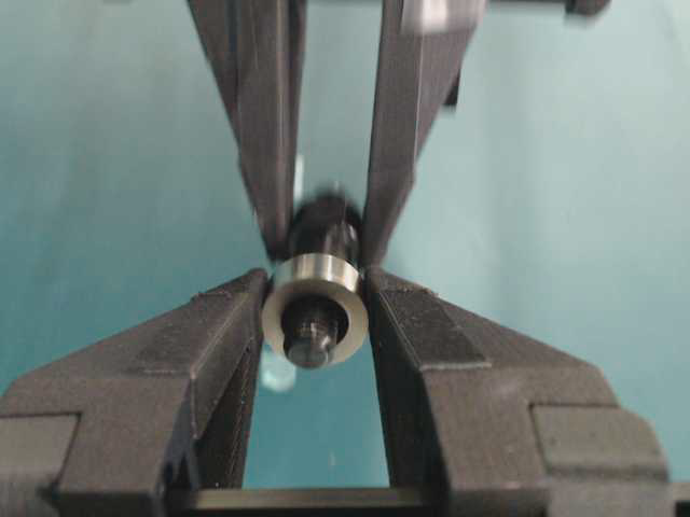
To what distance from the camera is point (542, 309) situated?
0.212 meters

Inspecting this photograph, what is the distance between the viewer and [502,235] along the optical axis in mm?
222

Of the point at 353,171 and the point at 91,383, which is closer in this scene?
the point at 91,383

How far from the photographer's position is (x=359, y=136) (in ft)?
0.763

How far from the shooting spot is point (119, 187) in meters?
0.215

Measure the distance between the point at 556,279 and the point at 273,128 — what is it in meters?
0.137

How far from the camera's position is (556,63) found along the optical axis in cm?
25.7

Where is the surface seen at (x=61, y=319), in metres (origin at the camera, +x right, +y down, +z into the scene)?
(-0.077, 0.019, 0.195)

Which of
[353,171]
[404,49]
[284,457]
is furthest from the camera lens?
[353,171]

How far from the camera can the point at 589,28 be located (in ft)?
0.880

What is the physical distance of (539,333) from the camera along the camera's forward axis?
0.208m

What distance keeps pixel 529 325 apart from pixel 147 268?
0.117 meters

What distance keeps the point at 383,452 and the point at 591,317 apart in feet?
0.258

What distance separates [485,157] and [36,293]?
150 millimetres

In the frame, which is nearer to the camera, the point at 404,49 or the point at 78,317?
the point at 404,49

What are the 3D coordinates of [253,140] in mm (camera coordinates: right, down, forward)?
(-13, -18, 110)

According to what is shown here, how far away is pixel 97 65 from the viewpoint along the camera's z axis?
0.772ft

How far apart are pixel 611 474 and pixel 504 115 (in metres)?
0.196

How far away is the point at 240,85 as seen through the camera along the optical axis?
0.353ft

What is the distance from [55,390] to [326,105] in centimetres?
17.7

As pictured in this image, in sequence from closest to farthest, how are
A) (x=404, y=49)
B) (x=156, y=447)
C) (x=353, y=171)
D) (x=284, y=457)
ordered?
(x=156, y=447)
(x=404, y=49)
(x=284, y=457)
(x=353, y=171)

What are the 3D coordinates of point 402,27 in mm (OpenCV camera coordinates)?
(10, -34, 102)
